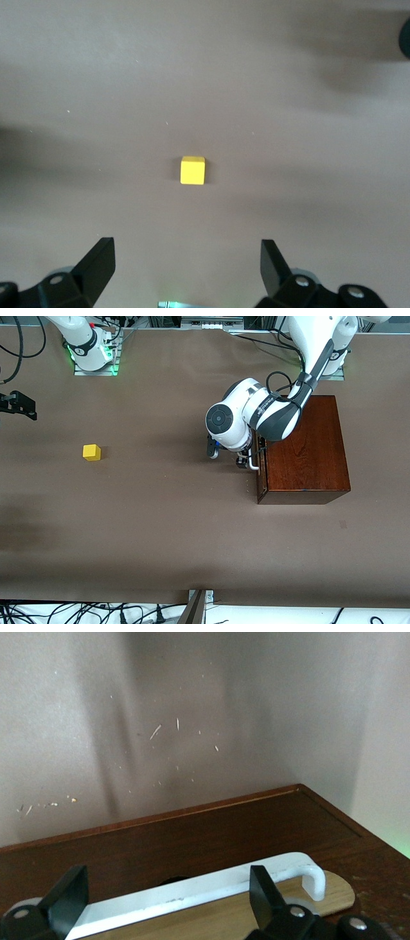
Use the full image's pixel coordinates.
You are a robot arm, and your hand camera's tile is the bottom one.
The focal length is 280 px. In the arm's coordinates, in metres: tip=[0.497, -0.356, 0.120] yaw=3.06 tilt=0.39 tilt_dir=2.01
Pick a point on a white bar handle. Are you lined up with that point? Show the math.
White bar handle: pixel (197, 894)
Spot straight below the gripper: (167, 876)
Offset right in the image ≈ 0.014 m
Offset up in the image ≈ 0.000 m
Image right, in the arm's axes = (cos(yaw), sin(yaw)) = (cos(3.06), sin(3.06)) = (-0.997, 0.082)
Image up, in the arm's axes = (-sin(yaw), cos(yaw)) = (-0.082, -0.997)
Move = offset right × image right + offset up × image up = 0.014 × (-0.997, 0.082) + 0.000 × (-0.082, -0.997) = (-0.014, 0.001) m
Target = tip + move = (0.497, -0.356) + (-0.014, 0.001) = (0.483, -0.355) m
Length of the move = √((-0.014)² + 0.001²) = 0.014 m
Lined up (within 0.02 m)? 0.014 < 0.02, so yes
